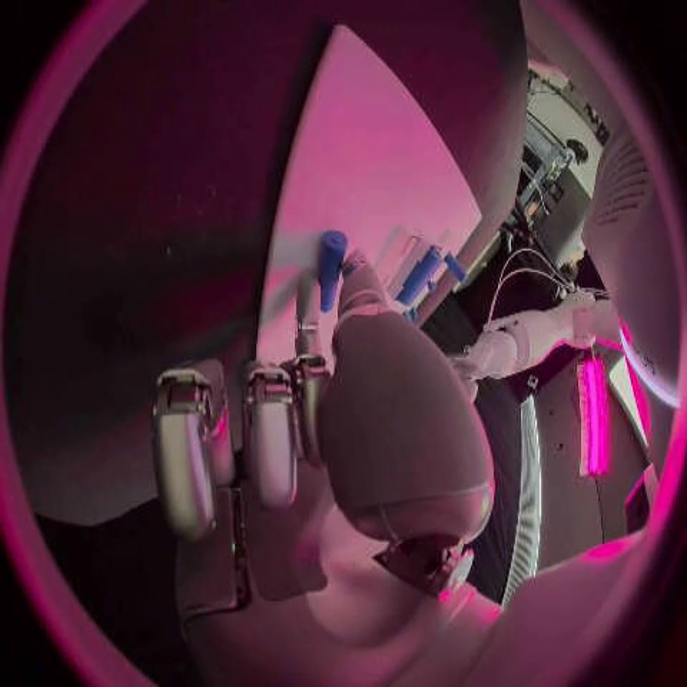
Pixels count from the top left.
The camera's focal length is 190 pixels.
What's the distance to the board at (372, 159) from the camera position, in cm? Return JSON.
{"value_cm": 8.8}
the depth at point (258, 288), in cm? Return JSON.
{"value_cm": 10.8}
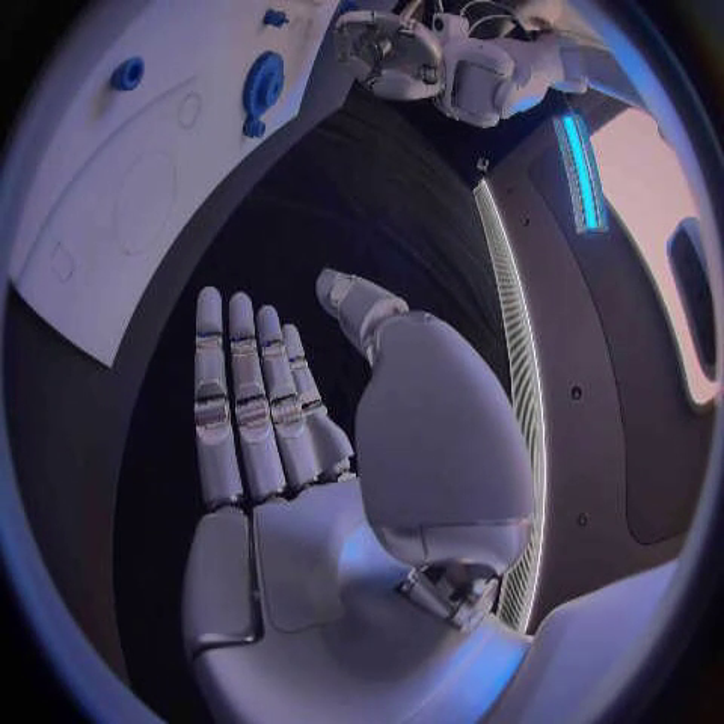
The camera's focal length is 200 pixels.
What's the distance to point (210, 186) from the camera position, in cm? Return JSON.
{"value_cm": 15.1}
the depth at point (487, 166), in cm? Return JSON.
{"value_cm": 204.8}
